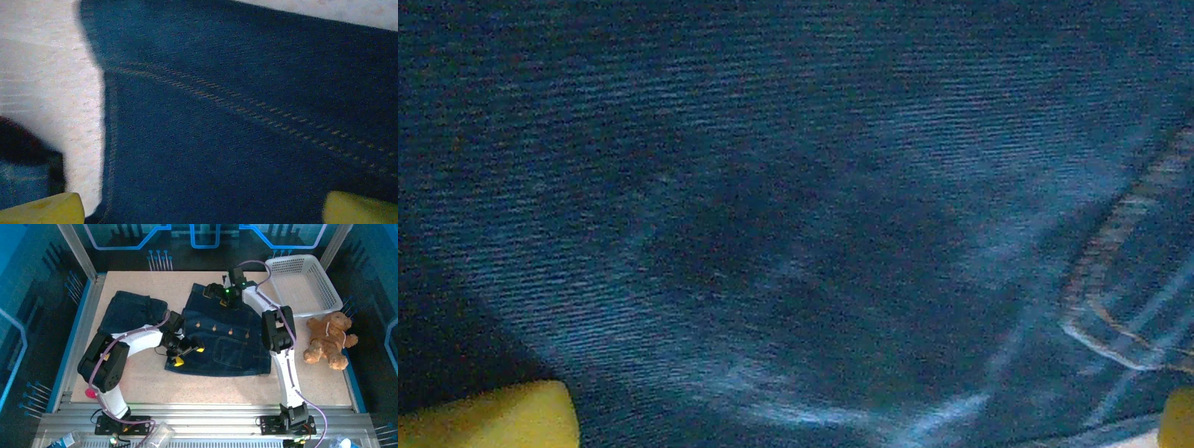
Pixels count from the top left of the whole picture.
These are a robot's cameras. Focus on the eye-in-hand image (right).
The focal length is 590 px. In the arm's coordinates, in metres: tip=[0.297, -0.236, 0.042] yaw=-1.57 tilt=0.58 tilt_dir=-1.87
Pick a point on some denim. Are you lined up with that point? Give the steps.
Denim: at (826, 139)
Spot straight below the gripper: (794, 317)
Offset right in the image ~ 0.009 m
Offset up in the image ~ 0.034 m
Image right, in the arm's axes = (cos(yaw), sin(yaw)) = (cos(-1.57), sin(-1.57)) = (0.001, -1.000)
Image up, in the arm's axes = (-sin(yaw), cos(yaw)) = (1.000, 0.001)
Move = offset right * image right + offset up * image up = 0.009 * (0.001, -1.000) + 0.034 * (1.000, 0.001) = (0.034, -0.009) m
New position = tip + move = (0.297, -0.236) + (0.034, -0.009) = (0.331, -0.245) m
Length of the move = sqrt(0.034**2 + (-0.009)**2) = 0.035 m
Lined up (within 0.02 m)? 0.035 >= 0.02, so no
